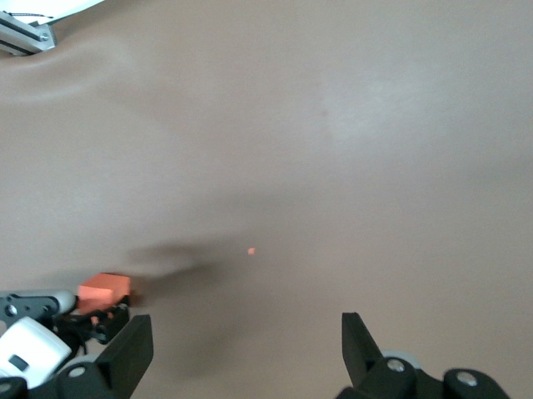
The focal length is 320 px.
**Question:** How far forward must the end effector still travel before its fingertips draw level with the orange block @ (x=102, y=291)?
(A) 0.342 m
(B) 0.592 m
(C) 0.115 m
(D) 0.198 m
**Answer:** A

**Question:** The gripper must shift which way to line up with the orange block @ (x=102, y=291), left or right?
(A) right
(B) left
**Answer:** B

